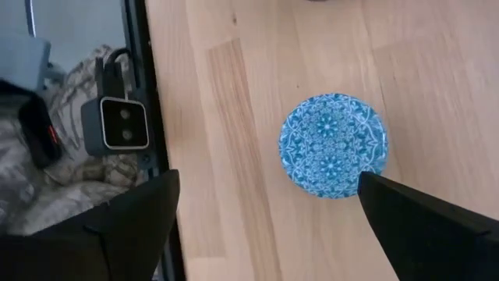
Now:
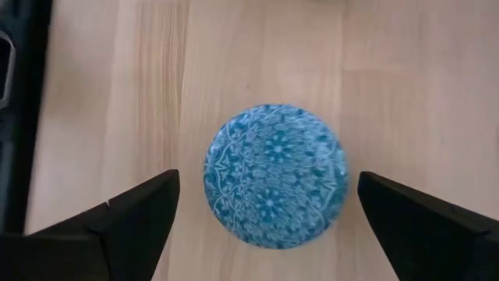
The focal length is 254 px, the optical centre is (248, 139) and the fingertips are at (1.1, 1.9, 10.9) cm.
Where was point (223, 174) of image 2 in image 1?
[293, 153]
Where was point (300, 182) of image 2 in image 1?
[349, 146]
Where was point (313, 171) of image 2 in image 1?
[357, 135]
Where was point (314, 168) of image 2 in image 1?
[357, 133]
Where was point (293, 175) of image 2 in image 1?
[343, 142]
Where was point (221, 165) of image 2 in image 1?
[290, 147]
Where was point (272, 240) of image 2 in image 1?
[339, 191]
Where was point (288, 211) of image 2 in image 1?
[345, 169]
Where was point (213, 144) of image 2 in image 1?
[281, 134]
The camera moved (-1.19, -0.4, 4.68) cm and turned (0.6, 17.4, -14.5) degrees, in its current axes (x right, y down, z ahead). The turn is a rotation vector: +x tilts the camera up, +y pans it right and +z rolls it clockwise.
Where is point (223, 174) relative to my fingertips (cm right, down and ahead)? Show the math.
In image 1: (293, 153)
Lens distortion: small
Without the rotation = (293, 153) rotated by (-0.6, -17.4, 14.5) degrees = (211, 157)
Shift in y = 157 - 174 = -17 px
Pixels from centre = 157 - 139 = 18 px
Depth = (focal length * move down - pixels from centre * move ahead) / shift = (254 * (-0.4) - 18 * 4.68) / (-17) = (-101.6 - 84.24) / (-17) = -185.84 / (-17) = 10.9 cm
Right of the camera = (x - centre x) * depth / focal length = (223 - 248) * 10.9 / 254 = -1.1 cm
Down from the camera = (y - centre y) * depth / focal length = (174 - 139) * 10.9 / 254 = 1.5 cm
Offset = (right, down, depth) - fingertips = (-1.1, 1.5, 10.9) - (1.1, 1.9, 10.9) = (-2.2, -0.4, 0.0) cm
Between the fingers? maybe
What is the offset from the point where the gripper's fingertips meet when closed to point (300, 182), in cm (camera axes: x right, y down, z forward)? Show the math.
In image 1: (349, 146)
Lens distortion: small
Without the rotation = (349, 146) rotated by (-0.6, -17.4, 14.5) degrees = (263, 162)
Shift in x = 263 - 300 = -37 px
Pixels from centre = 263 - 248 = 15 px
Depth = (focal length * move right - pixels from centre * move ahead) / shift = (254 * (-1.19) - 15 * 4.68) / (-37) = (-302.26 - 70.2) / (-37) = -372.46 / (-37) = 10.1 cm
Right of the camera = (x - centre x) * depth / focal length = (300 - 248) * 10.1 / 254 = 2.1 cm
Down from the camera = (y - centre y) * depth / focal length = (182 - 139) * 10.1 / 254 = 1.7 cm
Offset = (right, down, depth) - fingertips = (2.1, 1.7, 10.1) - (1.1, 1.9, 10.9) = (1.0, -0.2, -0.8) cm
Between the fingers? yes
